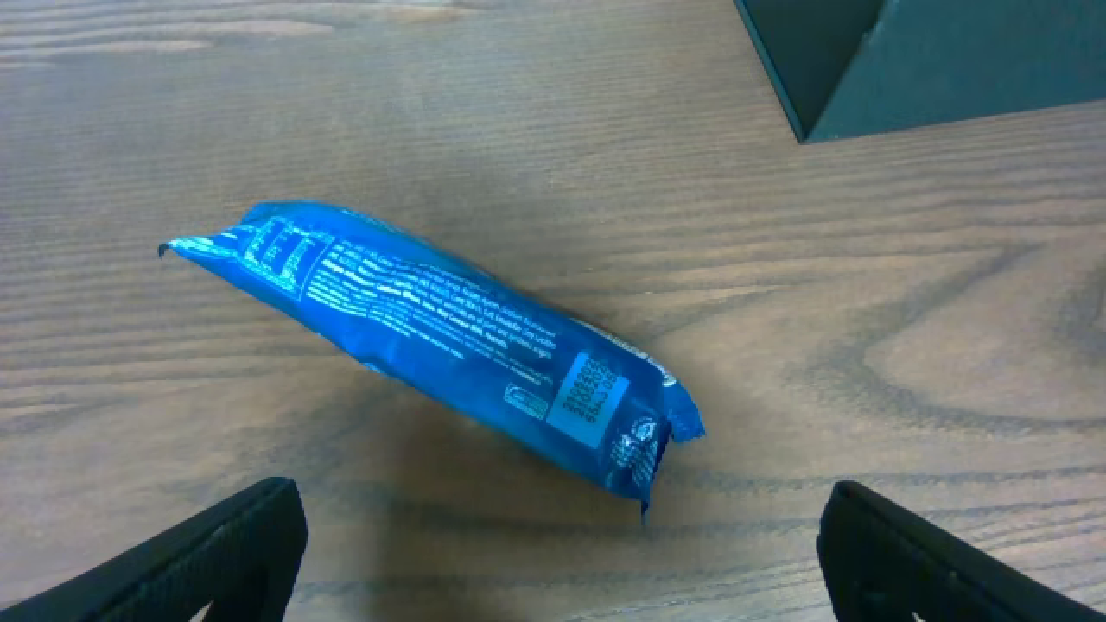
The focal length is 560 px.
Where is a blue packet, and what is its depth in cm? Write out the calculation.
Position in the image: (417, 313)
Edge pixels: (242, 223), (666, 442)
Size in the image = √((666 − 242)² + (442 − 223)²) = 477 px
True size ≈ 15.4 cm
Depth = focal length × true size / size in the image = 560 × 15.4 / 477 = 18.1 cm
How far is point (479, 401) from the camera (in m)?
0.17
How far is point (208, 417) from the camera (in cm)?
20.0
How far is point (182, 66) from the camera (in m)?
0.27
